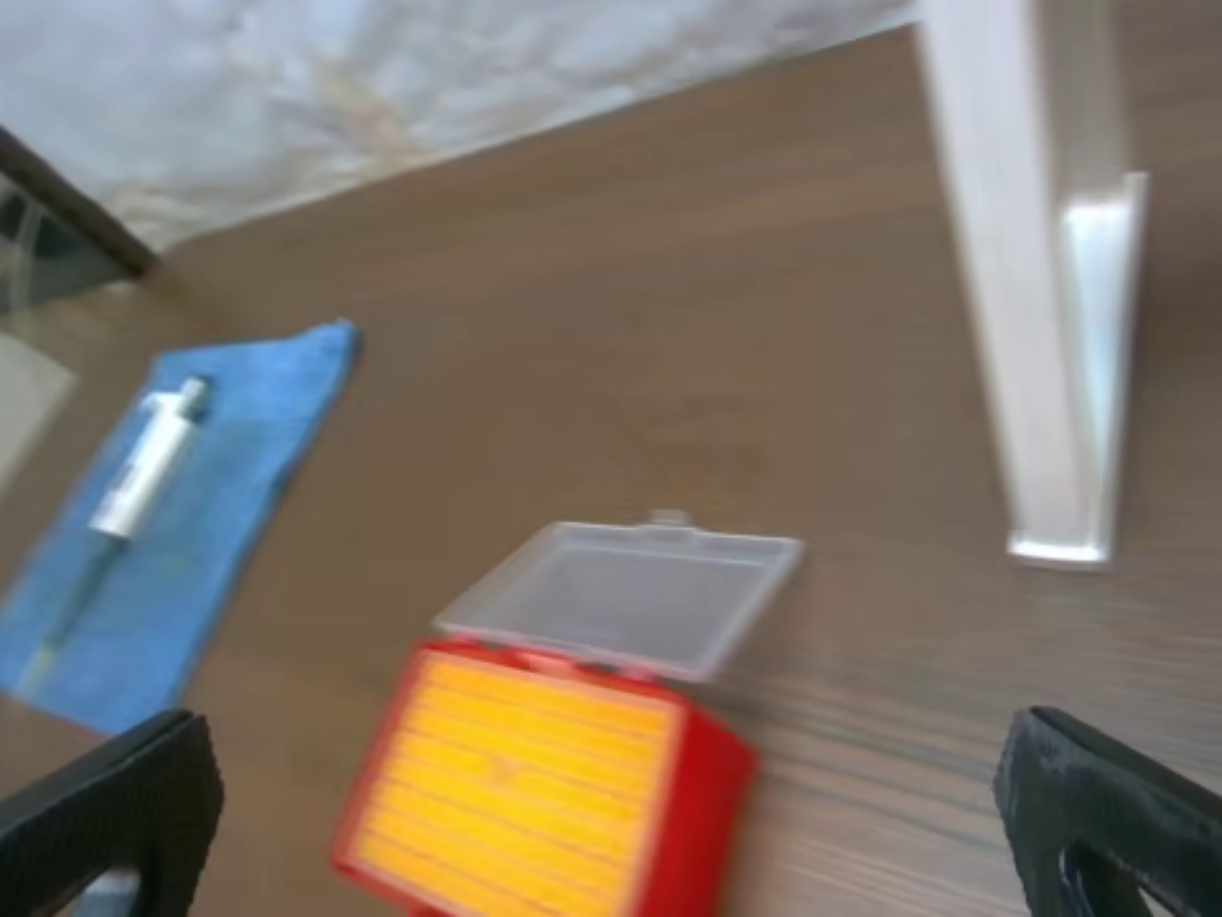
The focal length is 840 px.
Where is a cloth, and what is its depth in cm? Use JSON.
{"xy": [128, 661], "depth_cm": 53.5}
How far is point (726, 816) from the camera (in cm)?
27.8
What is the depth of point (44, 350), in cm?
137.4
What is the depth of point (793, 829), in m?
0.27
